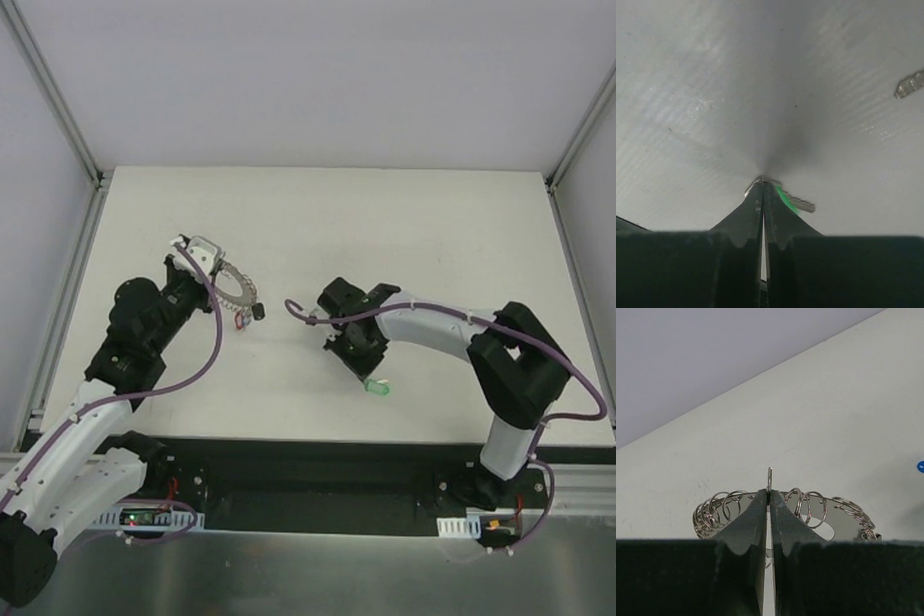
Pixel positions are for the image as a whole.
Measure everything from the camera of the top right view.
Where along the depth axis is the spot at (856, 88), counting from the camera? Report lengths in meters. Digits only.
0.116
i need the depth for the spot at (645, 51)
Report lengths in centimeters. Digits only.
10.3
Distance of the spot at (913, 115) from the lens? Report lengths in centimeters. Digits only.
12.6
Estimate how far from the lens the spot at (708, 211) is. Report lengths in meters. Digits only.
0.184
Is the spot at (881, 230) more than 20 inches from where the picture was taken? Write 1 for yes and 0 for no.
0
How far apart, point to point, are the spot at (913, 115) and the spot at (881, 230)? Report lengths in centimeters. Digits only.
11.3
